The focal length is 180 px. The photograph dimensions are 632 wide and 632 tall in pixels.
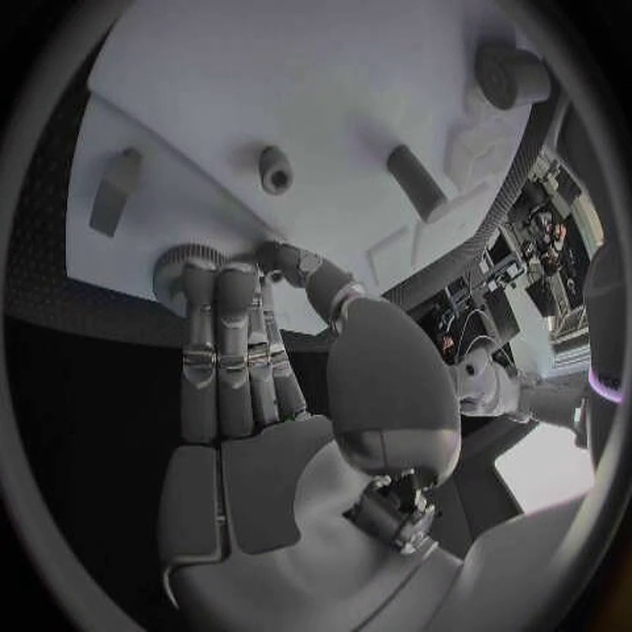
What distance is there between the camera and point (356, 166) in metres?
0.081

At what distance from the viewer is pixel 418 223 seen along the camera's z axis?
0.162 meters

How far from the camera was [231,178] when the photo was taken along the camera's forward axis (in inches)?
2.54

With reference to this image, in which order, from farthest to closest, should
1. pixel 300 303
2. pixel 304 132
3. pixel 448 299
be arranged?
pixel 448 299 > pixel 300 303 > pixel 304 132

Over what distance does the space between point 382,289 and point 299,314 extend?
0.156 metres

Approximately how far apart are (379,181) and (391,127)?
0.101 ft

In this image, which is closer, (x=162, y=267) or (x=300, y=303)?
(x=162, y=267)

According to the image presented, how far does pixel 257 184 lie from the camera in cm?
7.3

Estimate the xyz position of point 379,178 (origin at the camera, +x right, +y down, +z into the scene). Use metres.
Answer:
(0.043, -0.068, 0.093)

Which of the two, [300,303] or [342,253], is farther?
[300,303]

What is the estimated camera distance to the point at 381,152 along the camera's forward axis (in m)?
0.076

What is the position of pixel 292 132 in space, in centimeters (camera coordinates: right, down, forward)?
(-0.7, -6.1, 5.8)

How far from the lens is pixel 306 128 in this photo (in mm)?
58

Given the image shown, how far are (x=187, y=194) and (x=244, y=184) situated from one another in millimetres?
32

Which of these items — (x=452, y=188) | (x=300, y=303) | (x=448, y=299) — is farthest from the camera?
(x=448, y=299)

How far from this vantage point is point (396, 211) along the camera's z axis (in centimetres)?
13.2

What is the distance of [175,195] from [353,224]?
0.391ft

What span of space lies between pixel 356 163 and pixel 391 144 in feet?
0.075

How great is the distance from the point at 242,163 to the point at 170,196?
1.68 inches

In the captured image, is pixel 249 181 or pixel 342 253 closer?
pixel 249 181

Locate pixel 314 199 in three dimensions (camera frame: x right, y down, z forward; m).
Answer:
(0.002, -0.053, 0.093)

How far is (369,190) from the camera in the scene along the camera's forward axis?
0.326 ft

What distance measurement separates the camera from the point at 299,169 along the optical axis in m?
0.074
